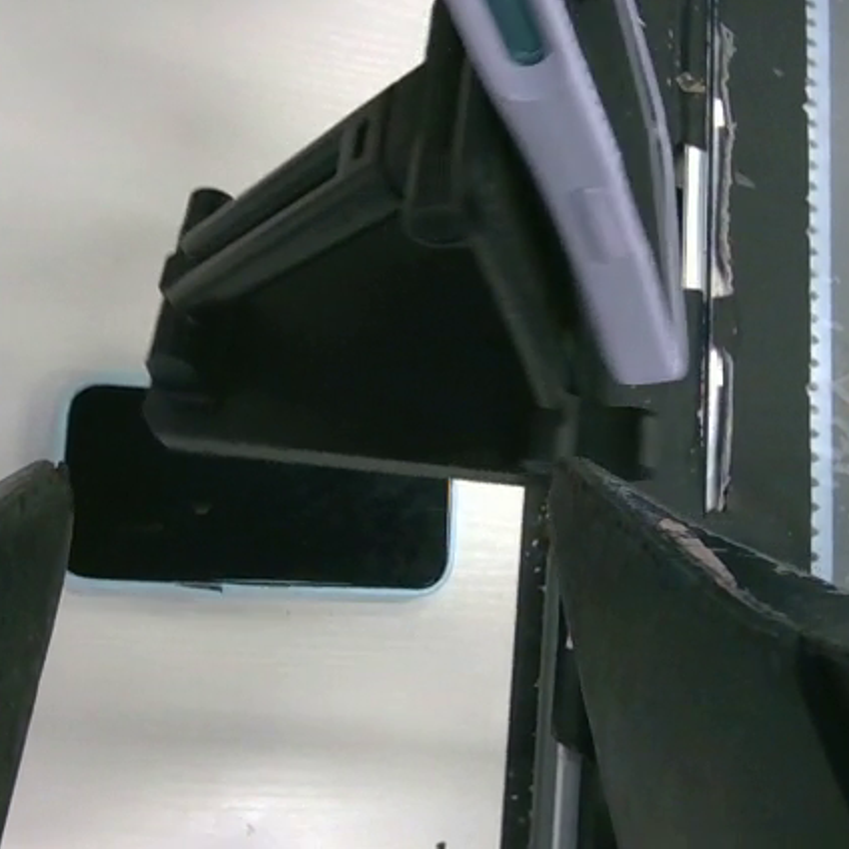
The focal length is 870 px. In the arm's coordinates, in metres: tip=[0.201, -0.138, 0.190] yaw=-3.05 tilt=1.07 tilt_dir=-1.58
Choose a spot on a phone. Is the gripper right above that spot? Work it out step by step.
Phone: pixel (209, 523)
Where the gripper would land: (230, 504)
Offset right in the picture ≈ -0.008 m
Offset up in the picture ≈ -0.006 m
Picture right, in the arm's axes = (cos(yaw), sin(yaw)) = (cos(-3.05), sin(-3.05)) = (-0.996, -0.091)
Picture up, in the arm's axes = (-sin(yaw), cos(yaw)) = (0.091, -0.996)
Move = offset right × picture right + offset up × picture up = -0.008 × (-0.996, -0.091) + (-0.006) × (0.091, -0.996) = (0.007, 0.007) m
New position = tip + move = (0.201, -0.138) + (0.007, 0.007) = (0.208, -0.131) m
Length of the move = √(0.007² + 0.007²) = 0.010 m
Lined up (within 0.02 m)? 0.010 < 0.02, so yes
